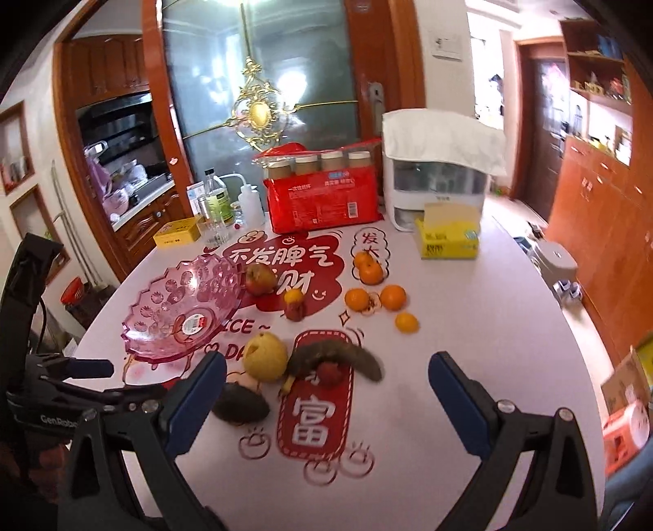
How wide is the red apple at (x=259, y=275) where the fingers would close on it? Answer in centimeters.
6.2

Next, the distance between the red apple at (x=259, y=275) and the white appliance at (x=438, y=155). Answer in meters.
0.436

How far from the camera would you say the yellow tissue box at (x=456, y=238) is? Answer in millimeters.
468

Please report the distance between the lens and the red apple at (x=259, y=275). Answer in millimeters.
454

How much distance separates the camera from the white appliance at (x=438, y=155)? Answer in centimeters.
43.3

